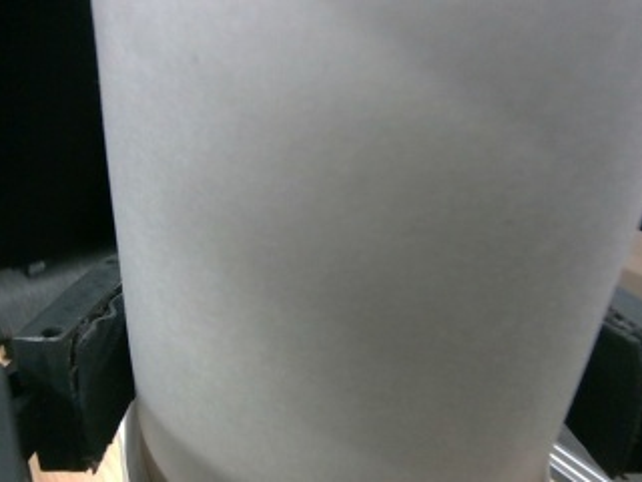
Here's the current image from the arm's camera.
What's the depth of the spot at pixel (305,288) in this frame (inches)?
1.8 in
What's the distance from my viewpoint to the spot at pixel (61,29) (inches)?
40.6 in
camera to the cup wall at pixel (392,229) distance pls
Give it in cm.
4.3 cm
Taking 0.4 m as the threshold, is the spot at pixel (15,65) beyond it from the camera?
yes
